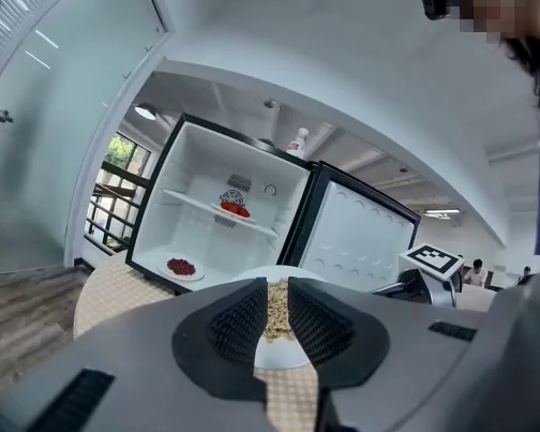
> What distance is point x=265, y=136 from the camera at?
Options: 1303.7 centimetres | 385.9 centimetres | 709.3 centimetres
385.9 centimetres
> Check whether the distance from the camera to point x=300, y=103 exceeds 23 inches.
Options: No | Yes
Yes
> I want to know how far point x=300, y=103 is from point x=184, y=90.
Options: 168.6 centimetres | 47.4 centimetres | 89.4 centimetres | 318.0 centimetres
318.0 centimetres
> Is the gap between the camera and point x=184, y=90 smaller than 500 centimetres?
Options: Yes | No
Yes
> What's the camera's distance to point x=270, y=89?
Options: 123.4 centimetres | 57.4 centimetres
123.4 centimetres
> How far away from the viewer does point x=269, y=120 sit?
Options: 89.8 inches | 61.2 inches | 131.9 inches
131.9 inches
